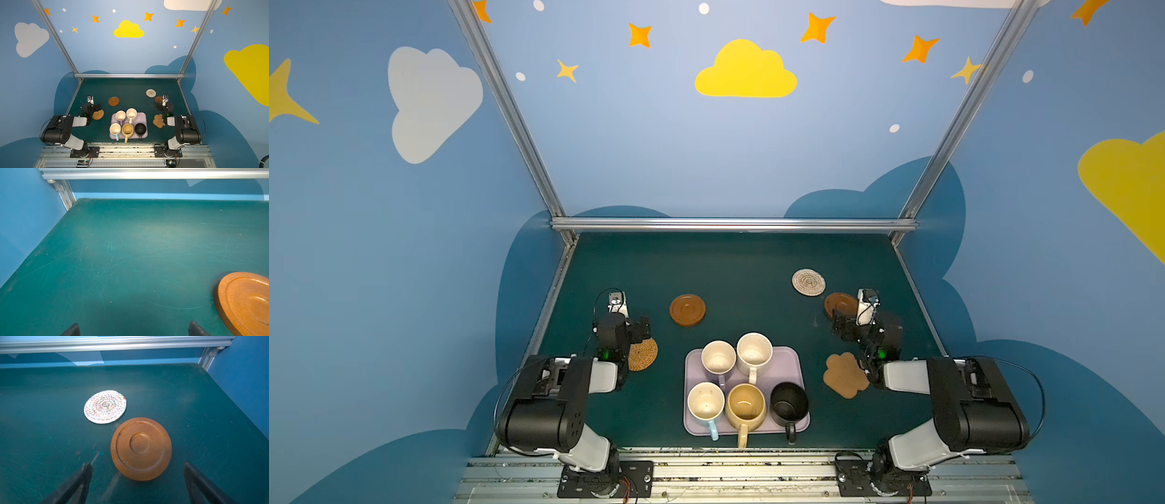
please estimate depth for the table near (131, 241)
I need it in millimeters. 241 millimeters
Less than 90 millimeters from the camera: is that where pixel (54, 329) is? no
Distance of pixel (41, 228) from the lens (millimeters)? 303 millimeters
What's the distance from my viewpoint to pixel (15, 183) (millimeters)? 262 millimeters
